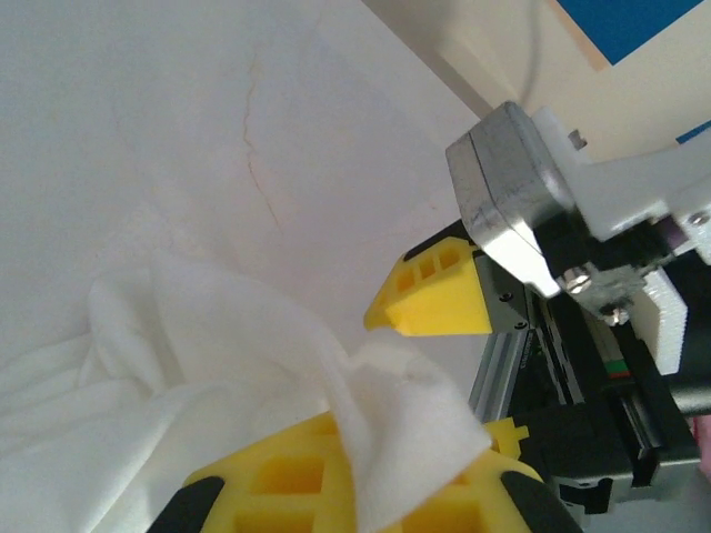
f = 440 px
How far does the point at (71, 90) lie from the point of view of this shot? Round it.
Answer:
0.29m
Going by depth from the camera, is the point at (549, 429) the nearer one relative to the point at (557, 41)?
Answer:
yes
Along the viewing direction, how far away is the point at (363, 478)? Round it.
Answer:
0.06m
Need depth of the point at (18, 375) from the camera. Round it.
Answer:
0.23m
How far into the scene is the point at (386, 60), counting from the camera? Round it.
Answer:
0.49m
